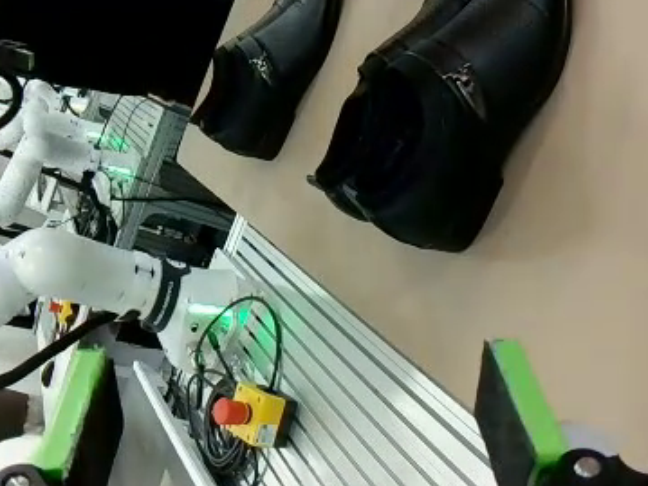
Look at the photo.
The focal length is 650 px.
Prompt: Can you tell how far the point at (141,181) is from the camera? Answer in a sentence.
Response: Seen from the camera, the point at (141,181) lies at a depth of 217.6 cm.

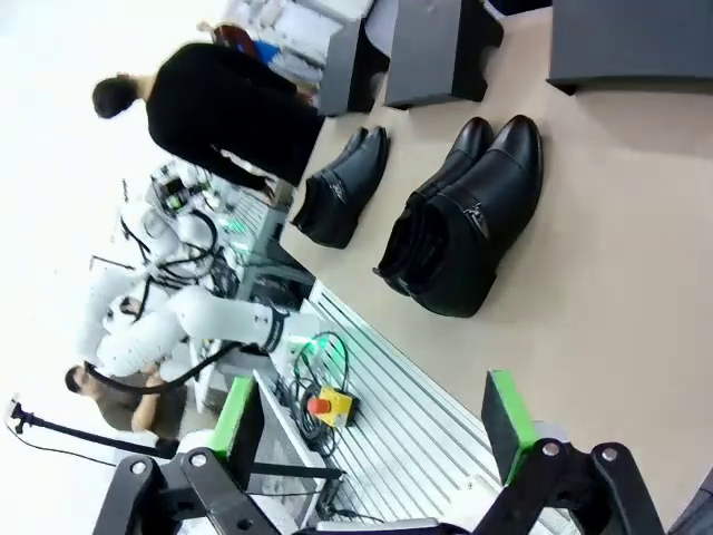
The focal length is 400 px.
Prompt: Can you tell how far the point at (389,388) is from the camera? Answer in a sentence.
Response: Seen from the camera, the point at (389,388) lies at a depth of 81.3 cm.

